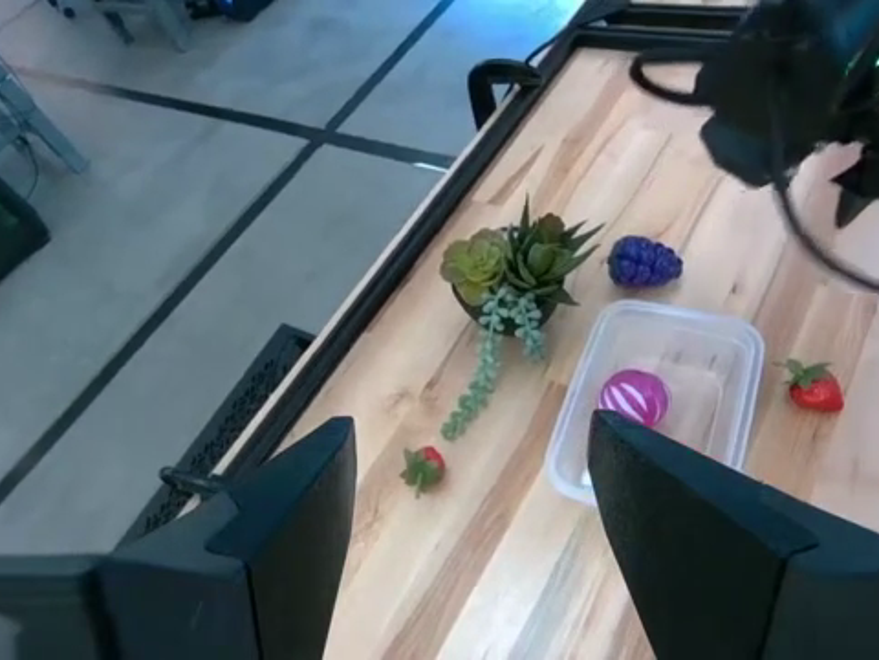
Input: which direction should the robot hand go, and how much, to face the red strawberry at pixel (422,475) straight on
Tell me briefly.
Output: About 5 mm left and 213 mm down.
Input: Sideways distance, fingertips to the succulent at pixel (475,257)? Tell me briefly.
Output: Roughly 41 mm right for the succulent at pixel (475,257).
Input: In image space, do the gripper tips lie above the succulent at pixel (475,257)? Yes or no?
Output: No.
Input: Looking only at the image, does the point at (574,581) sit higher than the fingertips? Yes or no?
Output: No.
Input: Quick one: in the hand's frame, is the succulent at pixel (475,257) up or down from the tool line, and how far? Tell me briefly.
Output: Shift 57 mm down.
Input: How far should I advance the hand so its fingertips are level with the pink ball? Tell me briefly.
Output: The pink ball: 301 mm.
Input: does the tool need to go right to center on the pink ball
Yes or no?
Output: yes
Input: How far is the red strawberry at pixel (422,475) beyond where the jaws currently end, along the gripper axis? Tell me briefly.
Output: 314 mm ahead.
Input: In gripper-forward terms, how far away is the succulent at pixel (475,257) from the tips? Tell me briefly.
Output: Close to 413 mm.
